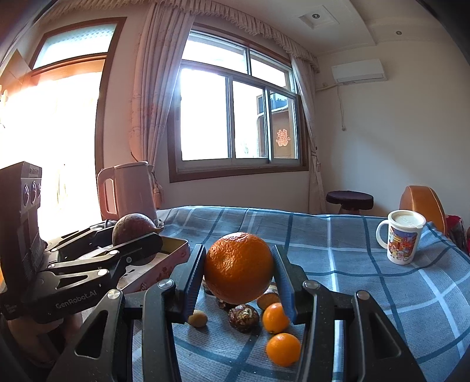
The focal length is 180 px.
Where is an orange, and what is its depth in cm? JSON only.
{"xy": [238, 266], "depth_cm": 9.6}
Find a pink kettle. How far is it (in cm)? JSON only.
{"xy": [131, 179], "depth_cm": 47.1}
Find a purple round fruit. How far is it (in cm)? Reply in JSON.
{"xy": [132, 226], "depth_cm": 14.2}
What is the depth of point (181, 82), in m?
1.22
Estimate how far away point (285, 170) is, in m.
2.04
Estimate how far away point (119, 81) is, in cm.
85.6
